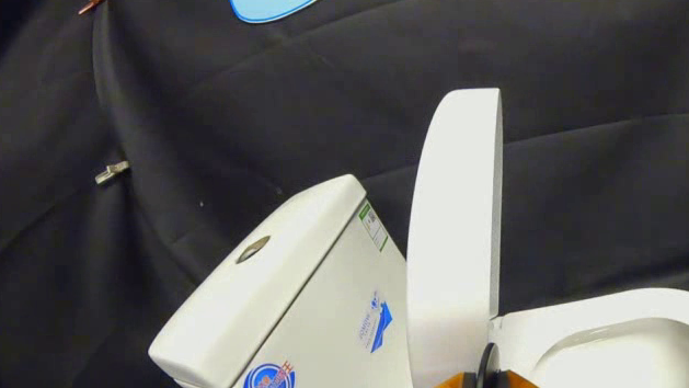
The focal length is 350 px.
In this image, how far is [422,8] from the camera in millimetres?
651

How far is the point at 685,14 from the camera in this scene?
0.405 metres

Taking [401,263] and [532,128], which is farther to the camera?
[532,128]

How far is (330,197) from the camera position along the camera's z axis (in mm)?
455

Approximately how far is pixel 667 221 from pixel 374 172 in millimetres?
793

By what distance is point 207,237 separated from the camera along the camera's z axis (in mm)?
1132

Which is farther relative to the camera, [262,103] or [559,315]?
[262,103]

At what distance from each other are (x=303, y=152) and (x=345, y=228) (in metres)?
0.478

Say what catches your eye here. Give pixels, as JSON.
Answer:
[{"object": "toilet lid", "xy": [454, 232]}]

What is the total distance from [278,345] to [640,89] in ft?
2.781

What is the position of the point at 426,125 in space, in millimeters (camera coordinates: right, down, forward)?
(173, -174, 754)

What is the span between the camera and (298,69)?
31.32 inches

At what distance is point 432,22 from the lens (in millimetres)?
656

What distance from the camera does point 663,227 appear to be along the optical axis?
0.642 m

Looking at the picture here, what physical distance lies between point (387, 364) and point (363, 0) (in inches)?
31.17

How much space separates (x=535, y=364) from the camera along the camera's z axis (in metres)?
0.408

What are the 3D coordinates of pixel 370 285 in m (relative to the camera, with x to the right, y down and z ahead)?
(0.030, 0.134, 0.446)

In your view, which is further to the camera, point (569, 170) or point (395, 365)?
point (569, 170)
